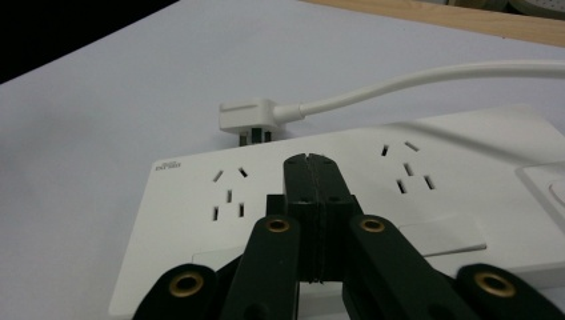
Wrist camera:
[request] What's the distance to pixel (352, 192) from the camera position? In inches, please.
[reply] 5.3in
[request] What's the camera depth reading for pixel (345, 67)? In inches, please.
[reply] 9.7in
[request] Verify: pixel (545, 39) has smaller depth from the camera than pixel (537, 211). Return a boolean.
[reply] False
